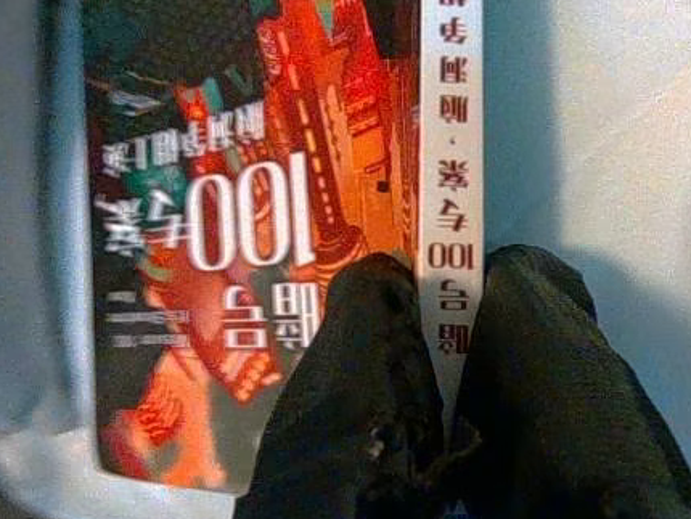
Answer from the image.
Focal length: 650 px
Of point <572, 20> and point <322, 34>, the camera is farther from point <322, 34>.
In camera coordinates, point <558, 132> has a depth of 104 mm.
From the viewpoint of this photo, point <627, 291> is 99 mm away.
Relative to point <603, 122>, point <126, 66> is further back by 83 mm.
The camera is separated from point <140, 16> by 175 mm.
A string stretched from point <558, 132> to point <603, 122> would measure 7 mm.
